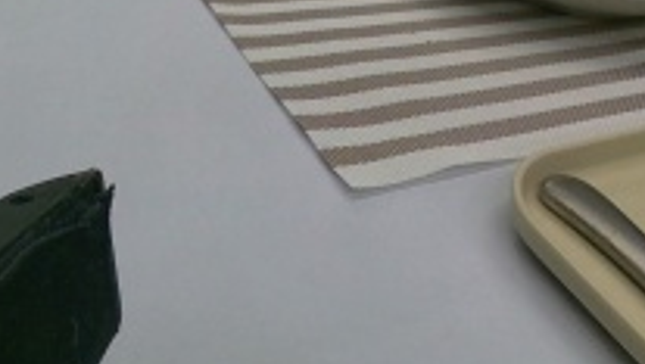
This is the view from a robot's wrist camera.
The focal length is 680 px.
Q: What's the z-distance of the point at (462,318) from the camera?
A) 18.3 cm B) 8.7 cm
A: A
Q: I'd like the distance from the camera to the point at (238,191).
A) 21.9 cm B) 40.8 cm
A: A
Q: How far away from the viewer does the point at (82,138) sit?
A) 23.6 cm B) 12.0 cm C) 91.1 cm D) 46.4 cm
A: A
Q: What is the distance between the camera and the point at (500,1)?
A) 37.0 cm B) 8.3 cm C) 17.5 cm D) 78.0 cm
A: A
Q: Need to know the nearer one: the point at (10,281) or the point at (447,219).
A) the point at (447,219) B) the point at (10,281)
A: B
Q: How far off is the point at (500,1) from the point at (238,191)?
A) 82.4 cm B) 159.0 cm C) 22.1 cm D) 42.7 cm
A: C
